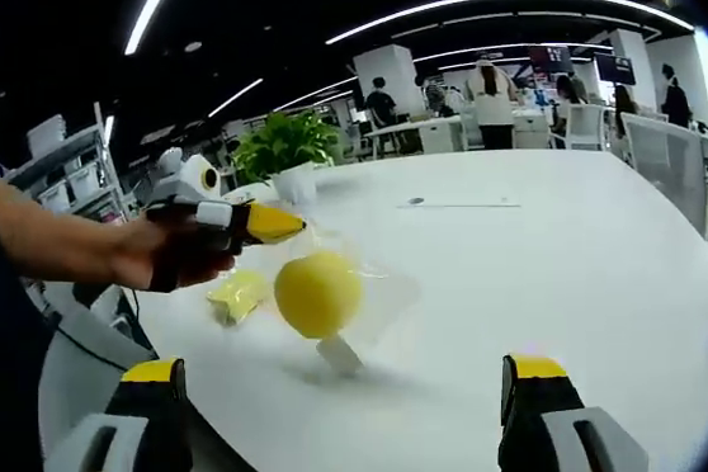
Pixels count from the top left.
- Compared with the potted plant, does the round yellow silicone block at pixel (319,287) have more room between it and the photo's bottom edge?
- No
- Moving the potted plant and the round yellow silicone block at pixel (319,287) only sideways so that one eclipses the other as seen from the camera, which does the eclipsing, the potted plant or the round yellow silicone block at pixel (319,287)?
- The round yellow silicone block
- If you crop this photo a little at a time from the bottom edge, which of the potted plant or the round yellow silicone block at pixel (319,287) gets cut off first?
- The round yellow silicone block
